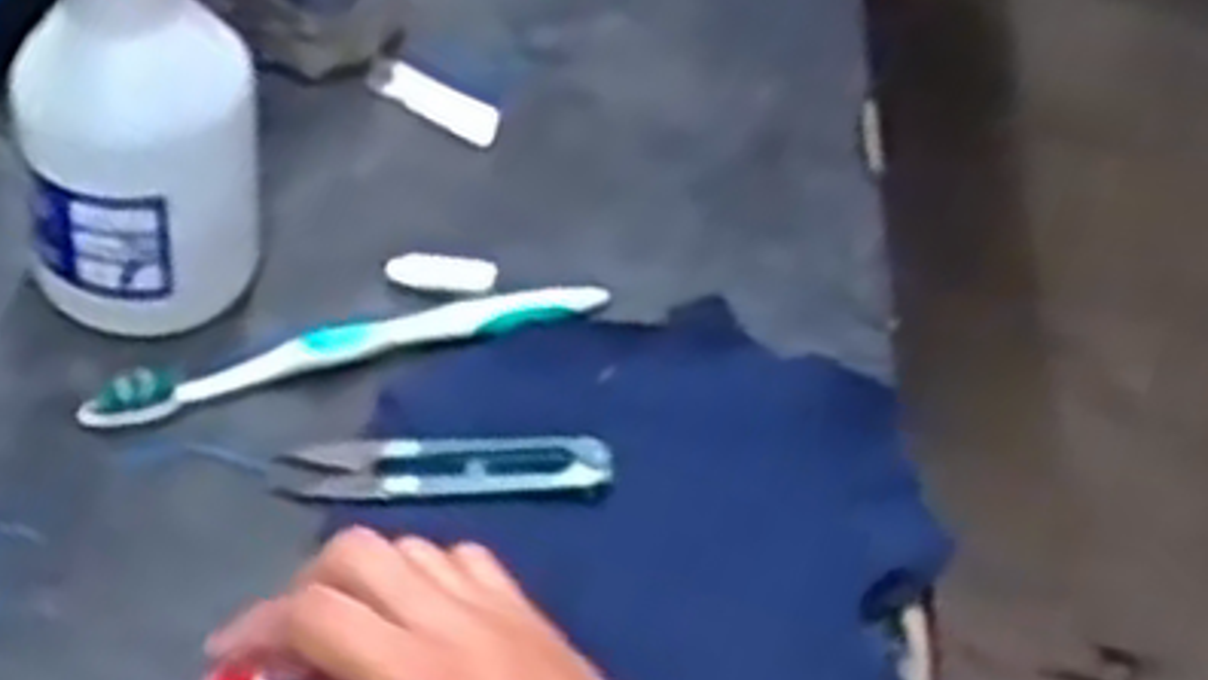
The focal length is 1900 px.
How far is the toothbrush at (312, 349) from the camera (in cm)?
63.0
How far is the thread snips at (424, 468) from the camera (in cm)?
59.3
